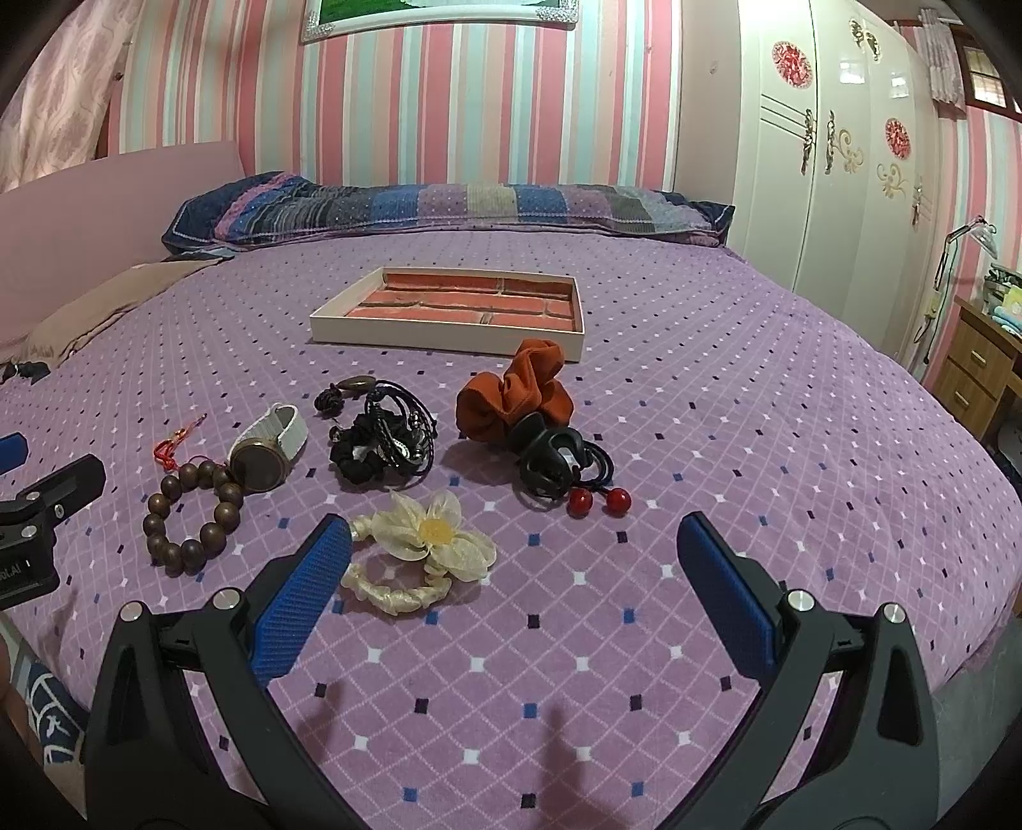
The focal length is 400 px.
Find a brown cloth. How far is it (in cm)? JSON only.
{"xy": [491, 405], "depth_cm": 24.7}
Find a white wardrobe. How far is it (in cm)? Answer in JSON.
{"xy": [803, 163], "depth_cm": 102.7}
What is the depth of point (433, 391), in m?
0.362
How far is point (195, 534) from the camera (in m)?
0.203
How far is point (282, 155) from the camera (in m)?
1.498
